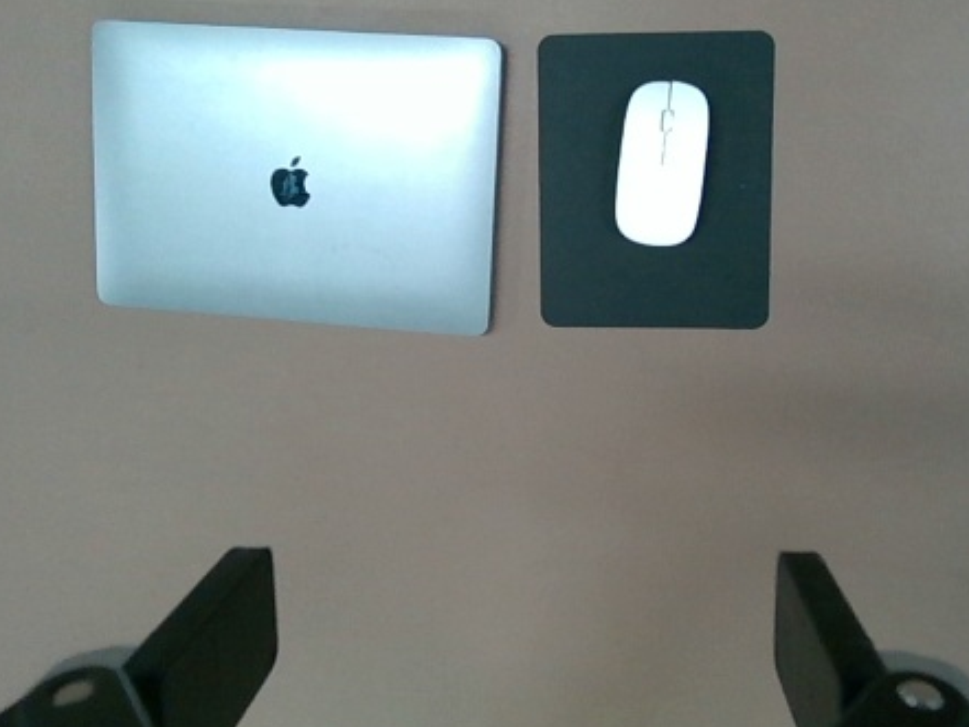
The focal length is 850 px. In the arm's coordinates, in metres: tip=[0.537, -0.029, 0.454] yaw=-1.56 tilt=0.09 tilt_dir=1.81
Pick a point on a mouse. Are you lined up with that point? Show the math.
Mouse: at (662, 170)
Going straight down, the gripper lands at: (618, 290)
Offset right in the image ≈ 0.033 m
Offset up in the image ≈ 0.086 m
Image right, in the arm's axes = (cos(yaw), sin(yaw)) = (cos(-1.56), sin(-1.56)) = (0.011, -1.000)
Image up, in the arm's axes = (-sin(yaw), cos(yaw)) = (1.000, 0.011)
Move = offset right × image right + offset up × image up = 0.033 × (0.011, -1.000) + 0.086 × (1.000, 0.011) = (0.086, -0.032) m
New position = tip + move = (0.537, -0.029) + (0.086, -0.032) = (0.623, -0.061) m
Distance to move = √(0.086² + (-0.032)²) = 0.092 m
Lined up (within 0.02 m)? 0.092 ≥ 0.02, so no
